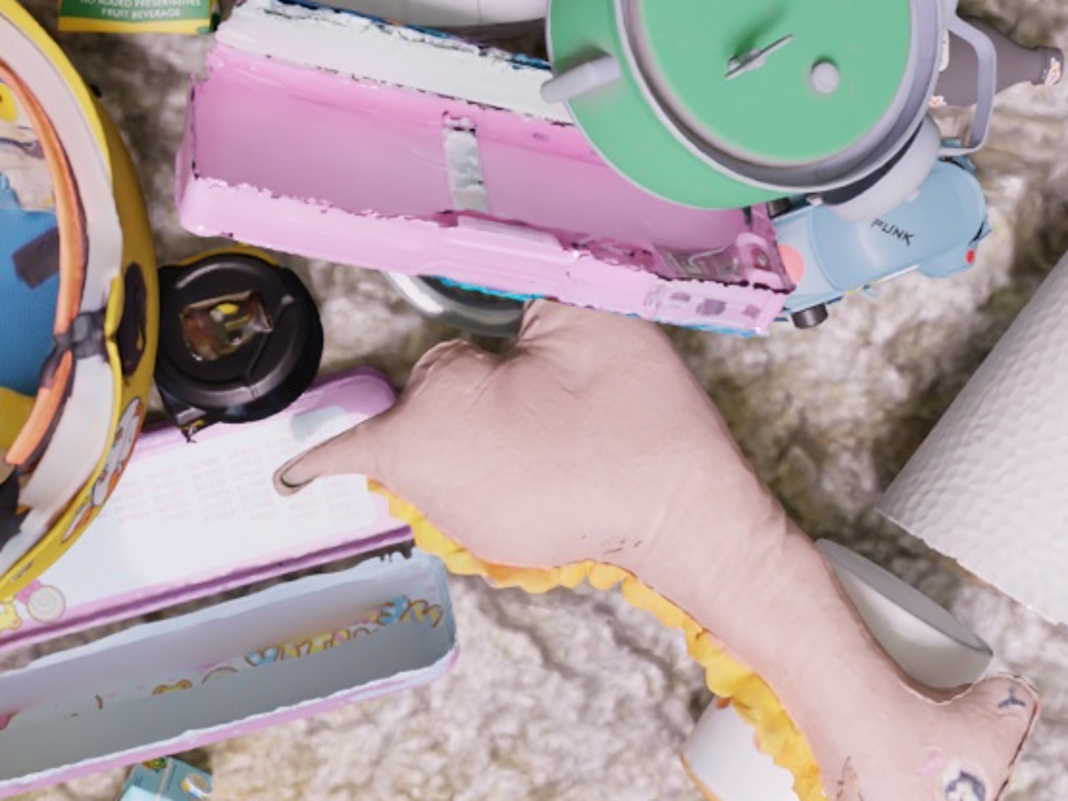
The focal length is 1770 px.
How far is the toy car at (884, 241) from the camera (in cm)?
70.9
